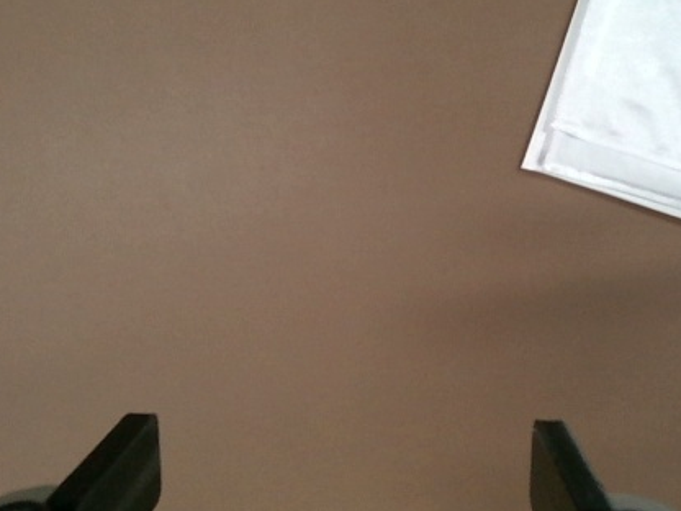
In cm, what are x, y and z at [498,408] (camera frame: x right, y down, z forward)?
(14.6, 14.0, 58.6)

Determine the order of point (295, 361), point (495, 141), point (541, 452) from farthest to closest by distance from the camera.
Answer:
1. point (295, 361)
2. point (495, 141)
3. point (541, 452)

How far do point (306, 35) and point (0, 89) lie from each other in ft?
0.927

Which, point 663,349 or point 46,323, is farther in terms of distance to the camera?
point 46,323

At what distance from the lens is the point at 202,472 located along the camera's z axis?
24.12 inches

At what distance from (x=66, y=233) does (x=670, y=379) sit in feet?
1.871

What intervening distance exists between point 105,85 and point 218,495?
390 millimetres

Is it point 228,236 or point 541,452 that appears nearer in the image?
point 541,452

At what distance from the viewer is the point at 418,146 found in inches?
22.20

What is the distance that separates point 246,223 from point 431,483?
29.5cm

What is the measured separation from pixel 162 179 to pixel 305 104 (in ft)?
0.480

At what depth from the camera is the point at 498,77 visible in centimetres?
55.1

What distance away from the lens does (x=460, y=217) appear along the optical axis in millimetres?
568

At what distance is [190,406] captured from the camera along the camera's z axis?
606 mm

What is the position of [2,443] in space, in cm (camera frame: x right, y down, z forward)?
(-31.3, 17.3, 62.4)

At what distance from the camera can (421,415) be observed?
592 millimetres

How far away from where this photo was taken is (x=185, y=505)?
617 millimetres

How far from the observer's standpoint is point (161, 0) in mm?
566

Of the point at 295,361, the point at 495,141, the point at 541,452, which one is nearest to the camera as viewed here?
the point at 541,452

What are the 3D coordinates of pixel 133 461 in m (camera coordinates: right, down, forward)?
(-0.044, 0.044, 0.144)

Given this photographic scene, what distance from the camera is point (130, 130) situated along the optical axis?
582 mm

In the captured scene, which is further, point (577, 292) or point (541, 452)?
point (577, 292)

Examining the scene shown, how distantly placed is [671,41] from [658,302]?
0.773ft
